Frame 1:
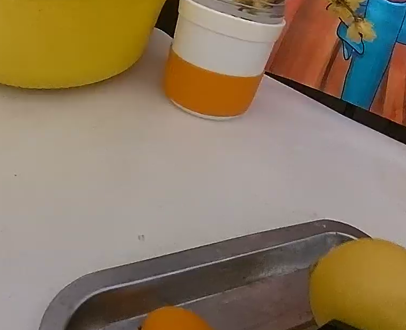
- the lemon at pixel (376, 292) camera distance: 0.137 m
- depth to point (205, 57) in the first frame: 0.293 m
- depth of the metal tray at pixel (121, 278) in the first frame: 0.169 m
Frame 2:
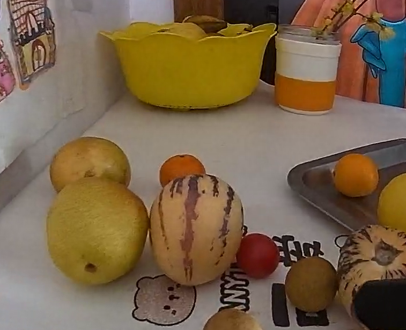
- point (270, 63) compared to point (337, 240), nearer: point (337, 240)
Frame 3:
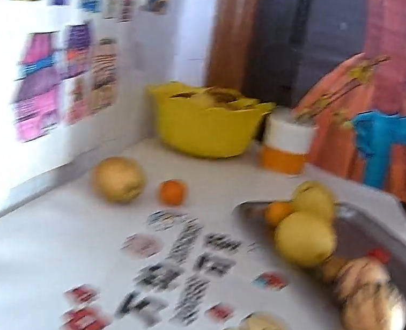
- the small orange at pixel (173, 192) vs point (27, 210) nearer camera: point (27, 210)
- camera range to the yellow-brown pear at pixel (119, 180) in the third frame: 0.427 m
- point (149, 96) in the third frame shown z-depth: 0.702 m
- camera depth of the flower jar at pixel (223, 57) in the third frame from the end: 0.291 m
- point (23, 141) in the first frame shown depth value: 0.248 m
